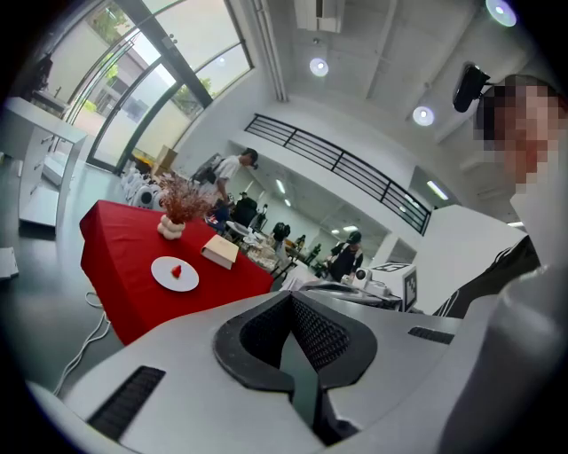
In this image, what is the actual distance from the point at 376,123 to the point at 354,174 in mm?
1845

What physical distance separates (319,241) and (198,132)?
5352mm

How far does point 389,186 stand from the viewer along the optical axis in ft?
9.834

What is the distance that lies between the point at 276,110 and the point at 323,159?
2.447 m

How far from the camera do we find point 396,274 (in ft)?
0.519

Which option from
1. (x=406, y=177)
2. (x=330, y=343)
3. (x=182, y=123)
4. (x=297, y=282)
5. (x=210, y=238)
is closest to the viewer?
(x=330, y=343)

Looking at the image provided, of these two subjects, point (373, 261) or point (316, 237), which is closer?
point (373, 261)

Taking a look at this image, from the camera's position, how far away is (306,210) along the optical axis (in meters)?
5.391

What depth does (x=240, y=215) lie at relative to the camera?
2.617 meters

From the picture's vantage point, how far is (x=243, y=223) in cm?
269.7

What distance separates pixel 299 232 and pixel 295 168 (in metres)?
2.782

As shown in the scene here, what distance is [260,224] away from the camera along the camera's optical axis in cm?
542.8

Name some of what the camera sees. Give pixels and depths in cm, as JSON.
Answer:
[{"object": "white walls", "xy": [245, 110], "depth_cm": 327.0}]

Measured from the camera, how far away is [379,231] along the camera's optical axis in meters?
3.337

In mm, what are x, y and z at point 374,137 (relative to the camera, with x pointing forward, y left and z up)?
(3106, -2528, 2543)

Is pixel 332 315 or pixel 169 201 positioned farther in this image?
pixel 169 201

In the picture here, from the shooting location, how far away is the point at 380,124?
113.30 inches

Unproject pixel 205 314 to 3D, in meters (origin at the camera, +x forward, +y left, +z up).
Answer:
(0.064, 0.049, -0.054)
